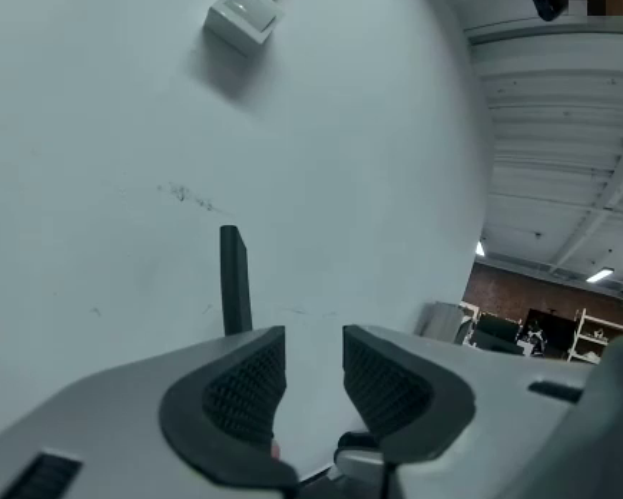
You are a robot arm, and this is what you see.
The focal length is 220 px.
[INFO] measured distance the point at (x=332, y=33) to the point at (x=433, y=103) (cm): 51
[INFO] the point at (x=338, y=311) depth (cm): 53
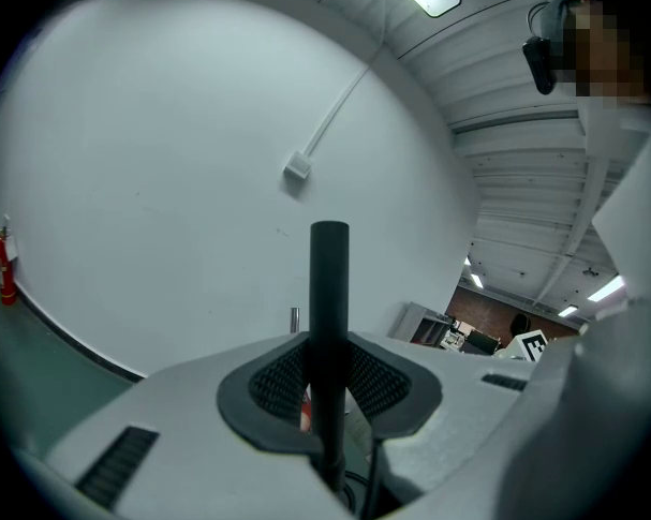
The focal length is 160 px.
[INFO] measured distance the point at (x=215, y=225) to the point at (x=401, y=214) (cm): 97
[INFO] the point at (x=344, y=341) depth (cm): 10
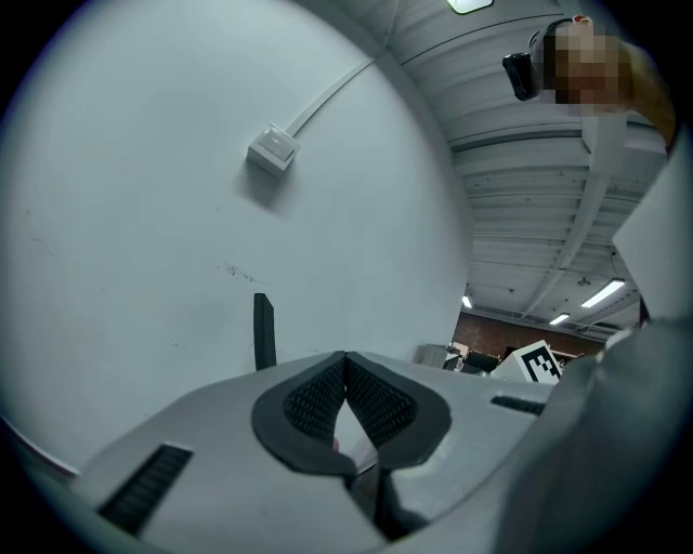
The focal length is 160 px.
[INFO] measured distance the point at (x=239, y=207) to the point at (x=390, y=137) (cm): 65
[INFO] the point at (x=461, y=279) depth (cm): 147
